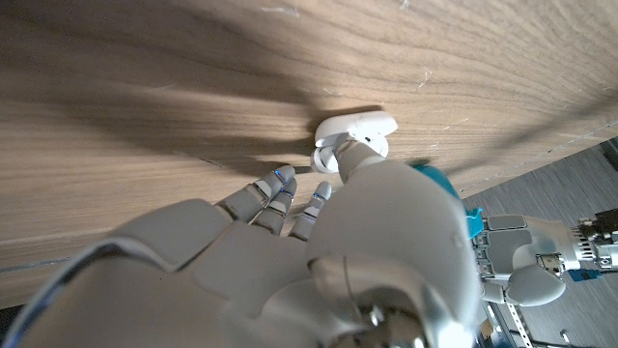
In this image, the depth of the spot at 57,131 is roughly 8 cm.
